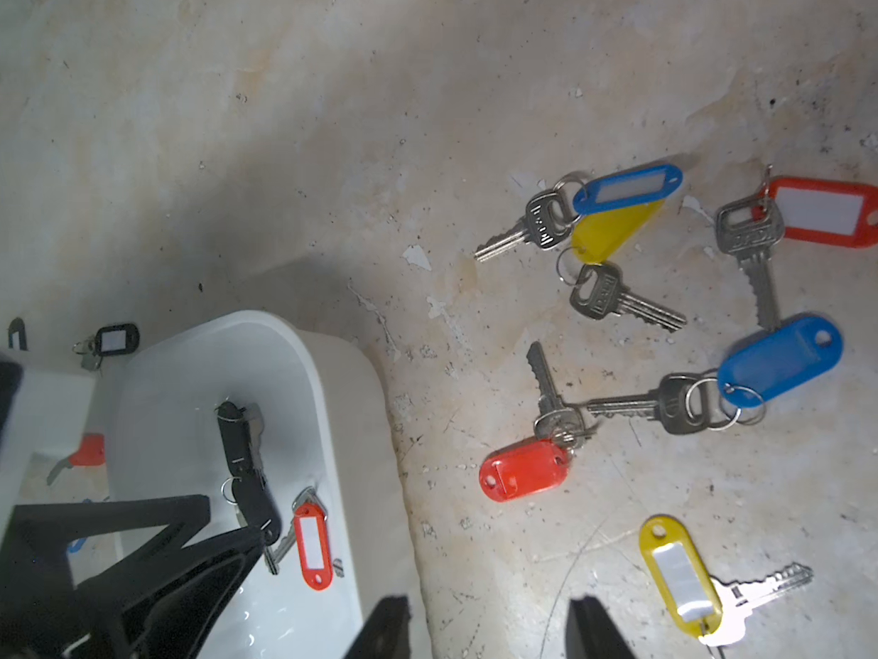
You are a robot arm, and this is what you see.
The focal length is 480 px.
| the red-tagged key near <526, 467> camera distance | 23.7 cm |
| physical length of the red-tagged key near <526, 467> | 4.8 cm |
